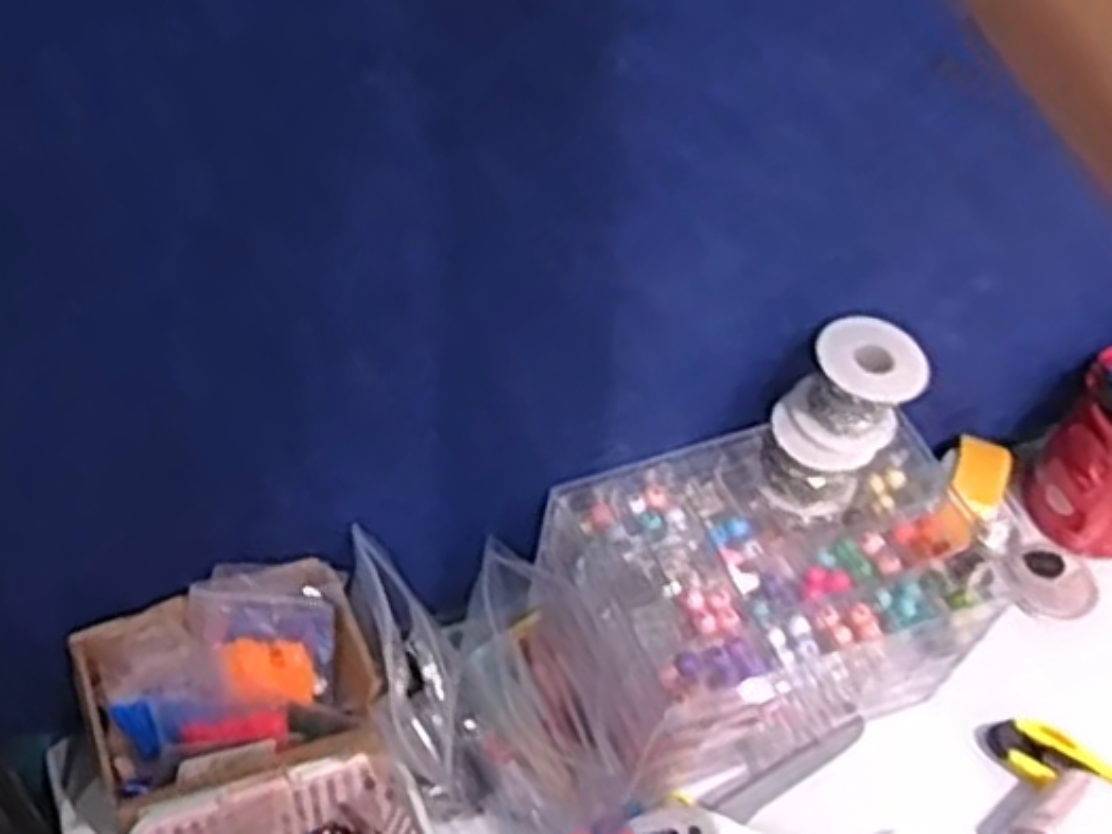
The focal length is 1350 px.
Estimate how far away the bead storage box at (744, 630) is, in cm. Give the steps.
Edges: (604, 633), (947, 472)
Actual size ≈ 22.3 cm
Size in the image = √((947 − 604)² + (633 − 472)²) = 379 px
Distance from the camera = focal length × actual size ÷ size in the image = 1350 × 22.3 ÷ 379 = 79.4 cm
